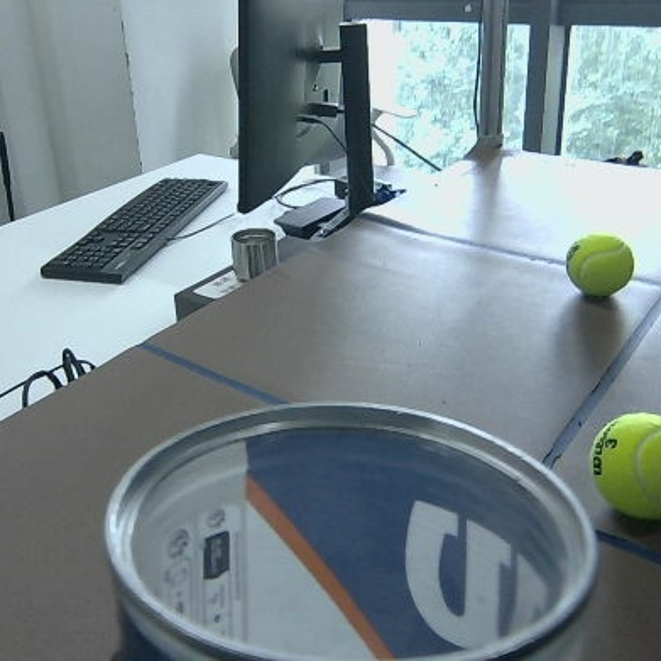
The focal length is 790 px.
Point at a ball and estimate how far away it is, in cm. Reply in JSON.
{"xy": [646, 458], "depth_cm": 50.1}
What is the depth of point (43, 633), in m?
0.469
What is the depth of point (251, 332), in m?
0.800
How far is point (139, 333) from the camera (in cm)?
102.2
